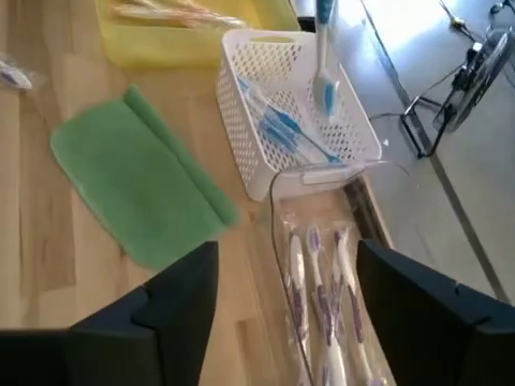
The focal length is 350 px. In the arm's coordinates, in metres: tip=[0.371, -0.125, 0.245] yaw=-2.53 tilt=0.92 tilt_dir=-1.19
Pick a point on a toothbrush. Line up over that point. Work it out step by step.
Toothbrush: pixel (12, 74)
Going straight down, the gripper lands at: (193, 345)
Error right in the picture ≈ -0.220 m
Error up in the picture ≈ 0.249 m
Picture right, in the arm's axes = (cos(yaw), sin(yaw)) = (cos(-2.53), sin(-2.53)) = (-0.819, -0.574)
Picture up, in the arm's axes = (-sin(yaw), cos(yaw)) = (0.574, -0.819)
Move = error right × picture right + error up × picture up = -0.220 × (-0.819, -0.574) + 0.249 × (0.574, -0.819) = (0.323, -0.078) m
New position = tip + move = (0.371, -0.125) + (0.323, -0.078) = (0.694, -0.203) m
Distance to move = √(0.323² + (-0.078)²) = 0.332 m
Lined up already (within 0.02 m)? 0.332 ≥ 0.02, so no
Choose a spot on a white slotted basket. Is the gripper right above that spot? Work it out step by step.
White slotted basket: pixel (269, 57)
Going straight down, the gripper lands at: (193, 345)
Error right in the picture ≈ 0.053 m
Error up in the picture ≈ 0.334 m
Picture right, in the arm's axes = (cos(yaw), sin(yaw)) = (cos(-2.53), sin(-2.53)) = (-0.819, -0.574)
Picture up, in the arm's axes = (-sin(yaw), cos(yaw)) = (0.574, -0.819)
Move = error right × picture right + error up × picture up = 0.053 × (-0.819, -0.574) + 0.334 × (0.574, -0.819) = (0.148, -0.304) m
New position = tip + move = (0.371, -0.125) + (0.148, -0.304) = (0.519, -0.429) m
Distance to move = √(0.148² + (-0.304)²) = 0.338 m
Lined up (within 0.02 m)? 0.338 ≥ 0.02, so no
